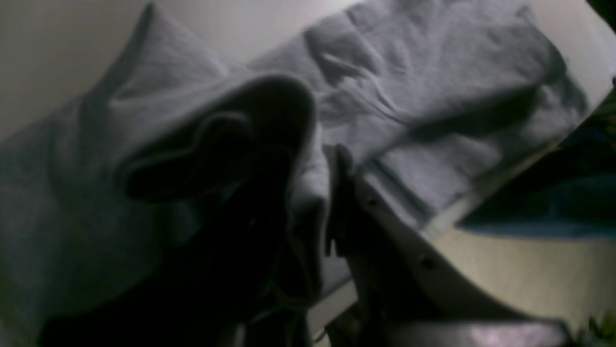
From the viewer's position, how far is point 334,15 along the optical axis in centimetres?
20.8

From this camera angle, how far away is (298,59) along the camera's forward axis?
0.195 metres

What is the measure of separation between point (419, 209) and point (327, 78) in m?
0.127

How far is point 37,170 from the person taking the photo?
141 millimetres

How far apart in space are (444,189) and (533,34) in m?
0.178

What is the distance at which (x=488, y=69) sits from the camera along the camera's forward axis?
0.762 ft

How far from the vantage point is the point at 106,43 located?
167 mm

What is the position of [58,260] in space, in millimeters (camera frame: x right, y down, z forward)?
(-136, 45, 138)

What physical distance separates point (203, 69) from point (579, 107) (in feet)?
1.210

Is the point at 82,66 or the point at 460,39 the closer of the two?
the point at 82,66

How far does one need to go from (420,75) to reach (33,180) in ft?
0.881

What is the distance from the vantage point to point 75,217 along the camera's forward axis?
14.1 cm

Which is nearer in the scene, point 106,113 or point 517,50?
point 106,113

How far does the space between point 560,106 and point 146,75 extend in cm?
37.0

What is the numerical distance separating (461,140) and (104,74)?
27.1 cm

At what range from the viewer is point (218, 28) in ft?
0.615

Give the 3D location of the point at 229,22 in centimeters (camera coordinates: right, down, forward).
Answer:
(-6.1, -11.2, 19.0)

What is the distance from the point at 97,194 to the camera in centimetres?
14.2

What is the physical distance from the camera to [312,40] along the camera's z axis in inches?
7.81

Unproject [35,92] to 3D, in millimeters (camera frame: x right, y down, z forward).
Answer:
(-168, -50, 155)

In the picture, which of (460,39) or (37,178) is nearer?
(37,178)
